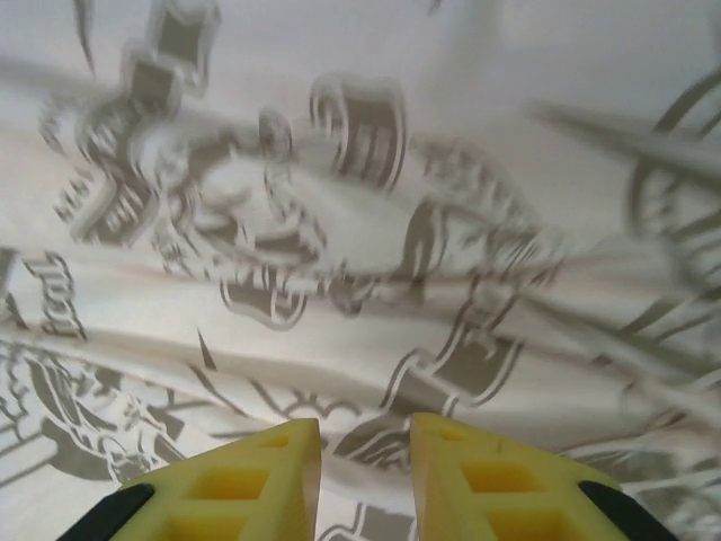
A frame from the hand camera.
The distance from the camera to the point at 130,322 comes out to 14.9 cm.
The distance from the camera to the point at 247,72 comes out to 13.0 cm.
The estimated depth of the point at 230,466 from the camera is 7.1 cm.
The estimated depth of the point at 335,191 from the camera is 12.9 cm.
